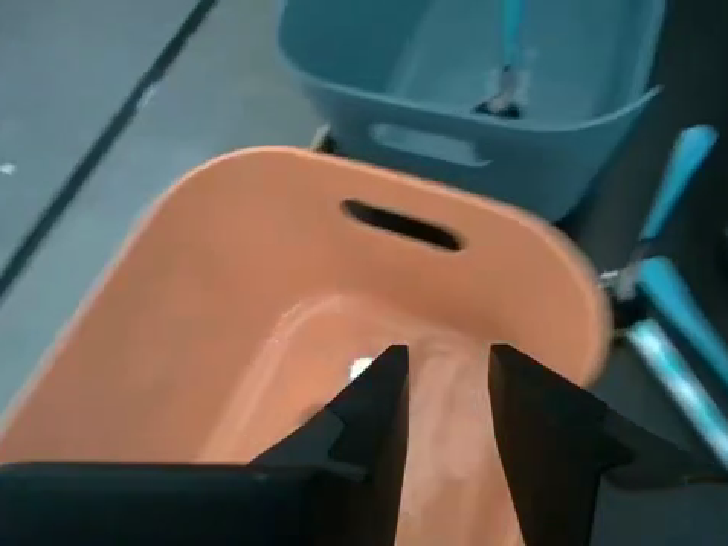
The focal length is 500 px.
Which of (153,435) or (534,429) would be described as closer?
(534,429)

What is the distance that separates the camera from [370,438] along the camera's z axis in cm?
6.4

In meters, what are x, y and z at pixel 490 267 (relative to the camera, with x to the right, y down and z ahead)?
(0.055, -0.002, 0.211)

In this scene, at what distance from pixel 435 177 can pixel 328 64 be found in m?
0.104

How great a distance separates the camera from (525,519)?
0.080 metres

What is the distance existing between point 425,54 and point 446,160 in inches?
7.37

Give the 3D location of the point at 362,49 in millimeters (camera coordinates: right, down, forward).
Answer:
(-1, -152, 337)

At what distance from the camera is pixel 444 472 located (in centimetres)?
25.9

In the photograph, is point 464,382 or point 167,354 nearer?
point 167,354

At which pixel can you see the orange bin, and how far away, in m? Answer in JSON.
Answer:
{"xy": [290, 304], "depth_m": 0.303}

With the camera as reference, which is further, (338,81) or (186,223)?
(338,81)

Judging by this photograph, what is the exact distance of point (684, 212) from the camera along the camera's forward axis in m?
0.298

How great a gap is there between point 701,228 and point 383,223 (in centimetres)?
20.8

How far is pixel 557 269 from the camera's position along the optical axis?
17.5cm

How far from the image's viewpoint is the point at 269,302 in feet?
0.959

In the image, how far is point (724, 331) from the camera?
26.3 cm

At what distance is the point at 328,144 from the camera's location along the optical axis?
0.345m

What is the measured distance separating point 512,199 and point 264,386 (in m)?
0.177
